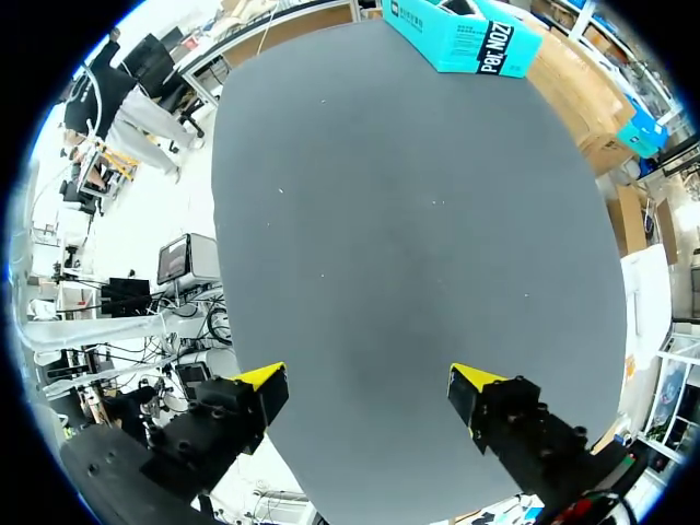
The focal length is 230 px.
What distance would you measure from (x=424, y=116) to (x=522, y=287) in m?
0.287

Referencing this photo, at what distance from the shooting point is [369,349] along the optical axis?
271 millimetres

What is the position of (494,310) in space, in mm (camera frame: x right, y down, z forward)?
(165, 40, 257)

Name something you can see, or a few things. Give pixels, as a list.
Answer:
- shoebox (465, 37)

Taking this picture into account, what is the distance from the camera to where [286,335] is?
0.283 m

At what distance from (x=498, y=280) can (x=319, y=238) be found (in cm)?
23.4

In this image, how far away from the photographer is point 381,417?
10.37 inches

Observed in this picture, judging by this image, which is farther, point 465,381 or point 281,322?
point 281,322

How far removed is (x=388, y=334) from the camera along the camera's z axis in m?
0.270

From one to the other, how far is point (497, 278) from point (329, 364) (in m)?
0.240

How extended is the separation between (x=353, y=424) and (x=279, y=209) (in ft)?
1.028

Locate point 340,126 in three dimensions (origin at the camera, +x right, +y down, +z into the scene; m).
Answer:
(-0.037, -0.232, 0.294)

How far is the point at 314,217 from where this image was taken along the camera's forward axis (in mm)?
288

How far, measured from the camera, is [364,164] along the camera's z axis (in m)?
0.285

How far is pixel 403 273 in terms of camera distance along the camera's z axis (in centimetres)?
27.2

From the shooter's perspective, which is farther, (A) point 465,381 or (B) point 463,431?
(B) point 463,431

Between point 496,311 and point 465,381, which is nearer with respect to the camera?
point 465,381

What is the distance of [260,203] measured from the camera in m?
0.299
